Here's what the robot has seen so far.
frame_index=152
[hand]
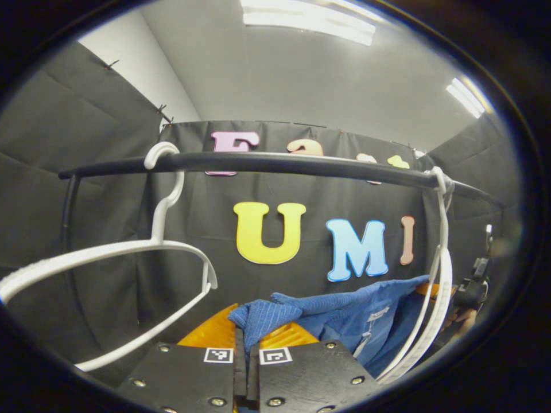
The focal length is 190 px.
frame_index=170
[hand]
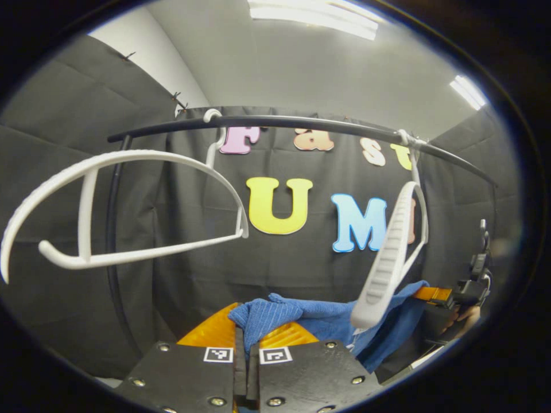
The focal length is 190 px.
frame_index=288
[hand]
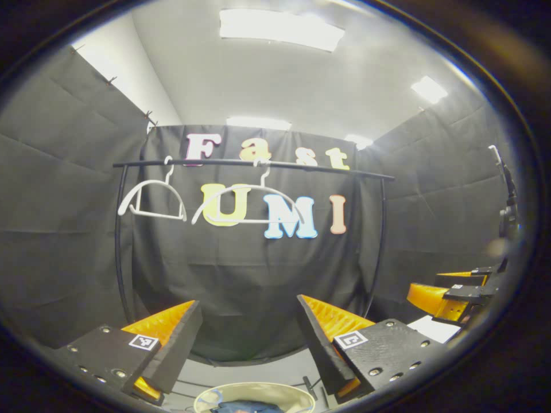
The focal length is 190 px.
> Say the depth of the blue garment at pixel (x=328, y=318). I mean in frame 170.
~13.1 centimetres
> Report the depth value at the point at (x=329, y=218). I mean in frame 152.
~85.4 centimetres
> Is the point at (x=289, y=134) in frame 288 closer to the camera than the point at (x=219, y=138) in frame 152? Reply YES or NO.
NO
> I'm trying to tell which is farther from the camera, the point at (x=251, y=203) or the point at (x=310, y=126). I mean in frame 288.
The point at (x=310, y=126)
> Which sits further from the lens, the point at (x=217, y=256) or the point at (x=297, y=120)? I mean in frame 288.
The point at (x=297, y=120)
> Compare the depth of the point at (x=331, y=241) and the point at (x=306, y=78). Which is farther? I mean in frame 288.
The point at (x=306, y=78)
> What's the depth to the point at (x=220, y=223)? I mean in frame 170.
~82.9 centimetres
